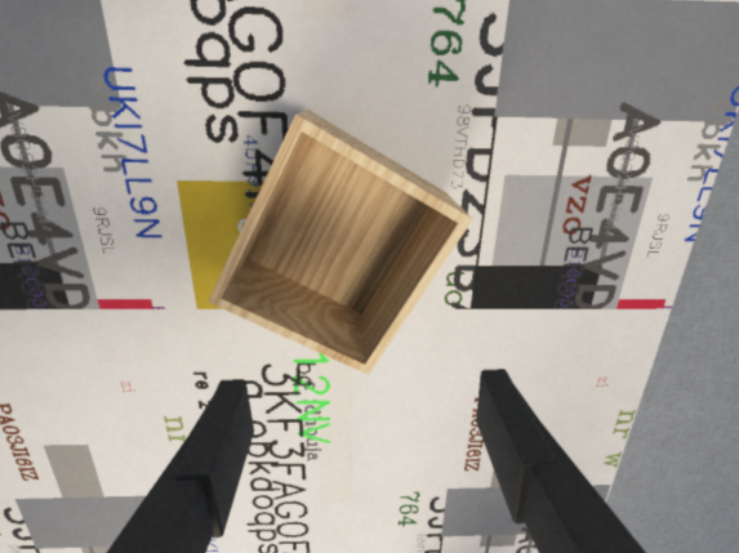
Am I to the right of the bin at <338, 245>, meaning I should slide left? Answer yes or no.
yes
In a straight line, how far is the spot at pixel <31, 502> from the fingertips in millimetres?
393
Where does the spot at pixel <492, 48> sit relative to the end effector, in its frame, along all three axes in millimetres?
right: 75, up: 107, forward: 174
